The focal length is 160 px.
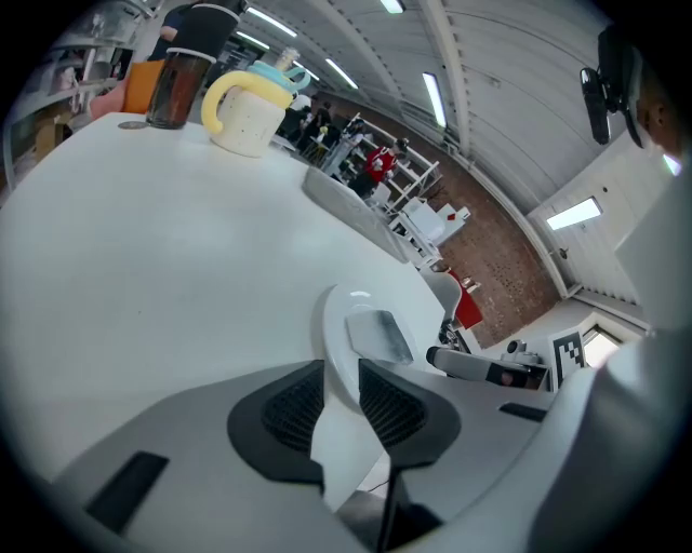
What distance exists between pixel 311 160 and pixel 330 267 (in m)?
4.243

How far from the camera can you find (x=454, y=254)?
314.1cm

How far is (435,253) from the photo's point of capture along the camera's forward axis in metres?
1.550

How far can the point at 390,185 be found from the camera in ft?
10.988

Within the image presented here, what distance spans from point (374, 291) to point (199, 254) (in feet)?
0.719

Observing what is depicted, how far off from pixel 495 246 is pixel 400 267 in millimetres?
3797

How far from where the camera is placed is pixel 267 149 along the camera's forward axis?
329 millimetres

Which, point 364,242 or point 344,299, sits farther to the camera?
point 364,242

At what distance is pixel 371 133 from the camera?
3.616 meters

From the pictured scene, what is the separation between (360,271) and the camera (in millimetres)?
255

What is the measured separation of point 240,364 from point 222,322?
3.0 cm

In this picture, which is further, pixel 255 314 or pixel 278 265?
pixel 278 265

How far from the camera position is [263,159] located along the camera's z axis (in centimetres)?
27.9

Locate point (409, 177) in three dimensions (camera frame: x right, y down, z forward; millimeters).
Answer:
(1429, -2225, 3175)

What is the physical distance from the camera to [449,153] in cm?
276.0

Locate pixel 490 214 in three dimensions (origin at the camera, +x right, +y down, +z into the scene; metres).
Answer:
(3.052, -1.331, 2.648)

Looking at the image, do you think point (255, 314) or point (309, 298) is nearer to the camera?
point (255, 314)
